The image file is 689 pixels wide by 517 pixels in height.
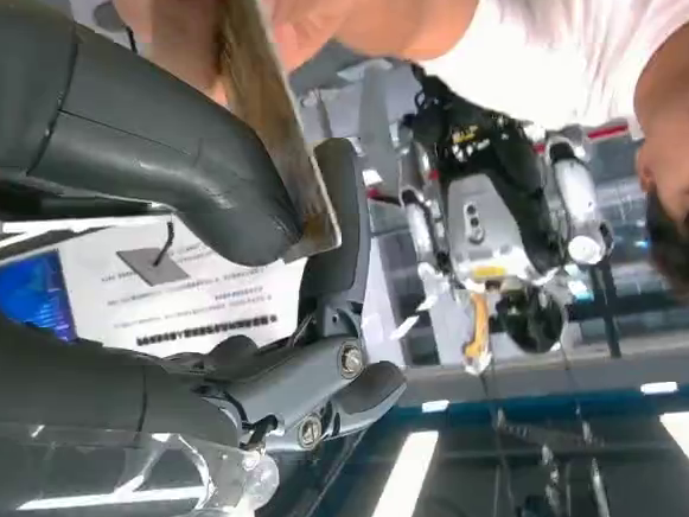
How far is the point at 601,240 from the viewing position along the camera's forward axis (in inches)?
50.02

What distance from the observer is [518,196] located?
1407 millimetres

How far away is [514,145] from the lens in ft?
4.637

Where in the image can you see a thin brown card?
(270, 109)

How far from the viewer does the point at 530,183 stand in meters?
1.403

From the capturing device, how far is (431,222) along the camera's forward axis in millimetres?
1625

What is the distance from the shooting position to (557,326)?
4.764 ft

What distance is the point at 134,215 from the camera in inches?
37.60

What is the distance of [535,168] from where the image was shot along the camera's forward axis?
1404 millimetres
